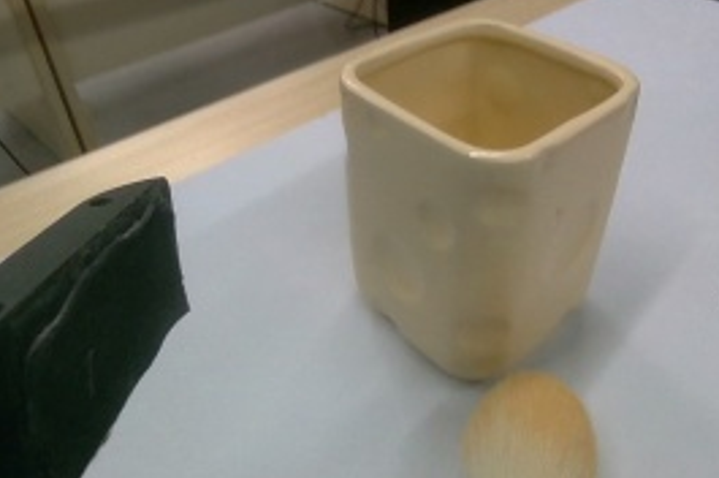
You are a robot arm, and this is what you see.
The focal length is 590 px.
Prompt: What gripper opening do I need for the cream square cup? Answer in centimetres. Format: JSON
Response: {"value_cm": 9.7}

